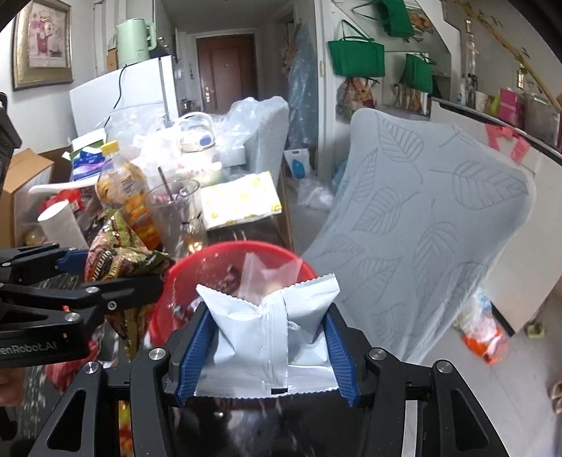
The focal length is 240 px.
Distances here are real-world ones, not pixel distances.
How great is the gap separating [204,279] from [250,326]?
0.692 ft

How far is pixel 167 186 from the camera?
0.345 m

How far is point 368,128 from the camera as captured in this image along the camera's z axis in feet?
1.597

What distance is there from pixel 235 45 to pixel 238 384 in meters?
4.120

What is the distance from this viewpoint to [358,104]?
1646 millimetres

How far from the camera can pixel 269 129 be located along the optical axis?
52.9 centimetres

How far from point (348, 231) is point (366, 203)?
79 mm

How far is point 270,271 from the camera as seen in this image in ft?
0.819

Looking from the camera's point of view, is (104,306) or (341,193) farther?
(341,193)

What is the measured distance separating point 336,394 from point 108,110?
3.874 feet

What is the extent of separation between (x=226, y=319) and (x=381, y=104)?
230.1cm

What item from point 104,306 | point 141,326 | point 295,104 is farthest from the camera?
point 295,104

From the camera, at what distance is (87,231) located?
0.440 metres

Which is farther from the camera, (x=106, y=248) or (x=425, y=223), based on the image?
(x=425, y=223)

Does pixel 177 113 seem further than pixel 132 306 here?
Yes

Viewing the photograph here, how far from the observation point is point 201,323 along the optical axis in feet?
0.292

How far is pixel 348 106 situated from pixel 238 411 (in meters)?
1.982

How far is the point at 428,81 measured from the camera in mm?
1626

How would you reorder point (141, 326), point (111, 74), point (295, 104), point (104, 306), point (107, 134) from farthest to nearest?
point (295, 104)
point (111, 74)
point (107, 134)
point (141, 326)
point (104, 306)

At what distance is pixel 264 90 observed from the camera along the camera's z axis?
3189mm

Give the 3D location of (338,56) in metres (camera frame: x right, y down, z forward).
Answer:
(0.441, -1.269, 1.384)

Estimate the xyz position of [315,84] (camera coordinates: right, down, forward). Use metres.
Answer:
(0.301, -1.209, 1.729)

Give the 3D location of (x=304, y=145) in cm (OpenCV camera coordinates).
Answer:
(22.3, -77.3, 211.2)
